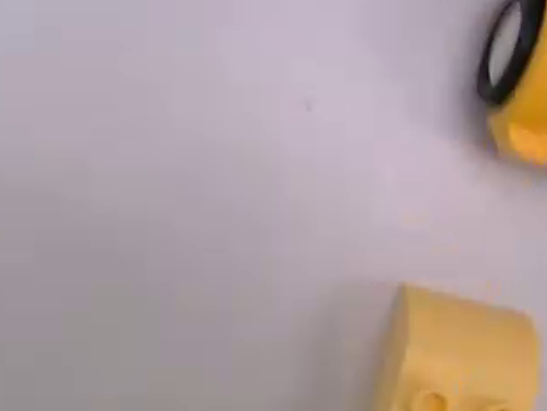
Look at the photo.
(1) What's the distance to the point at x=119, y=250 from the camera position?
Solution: around 17.7 cm
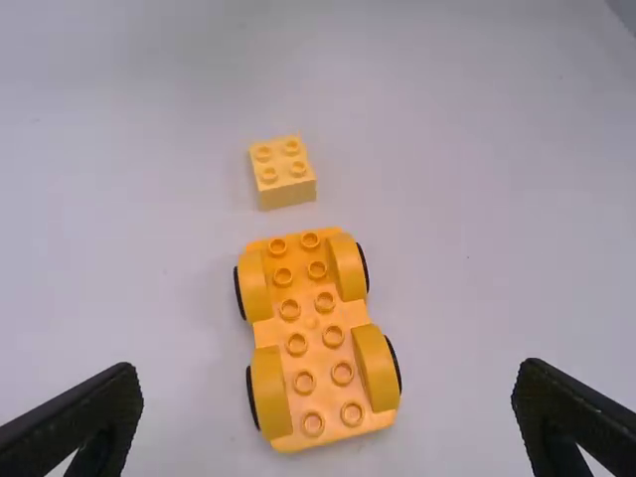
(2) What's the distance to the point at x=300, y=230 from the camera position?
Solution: around 22.0 cm
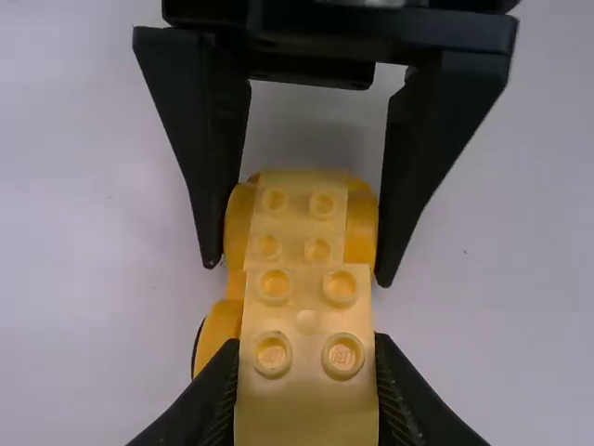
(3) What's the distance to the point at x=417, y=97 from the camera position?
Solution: around 10.6 cm
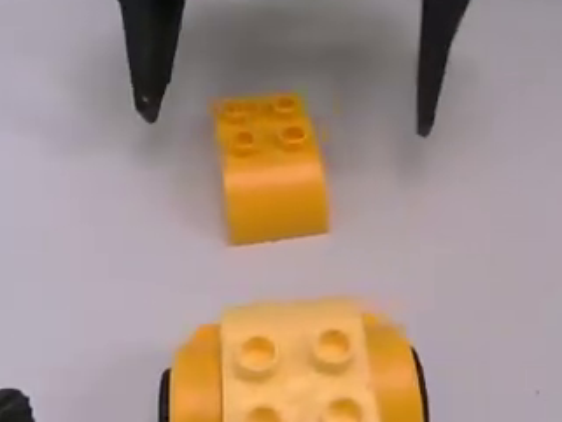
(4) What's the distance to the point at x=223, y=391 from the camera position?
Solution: around 14.9 cm
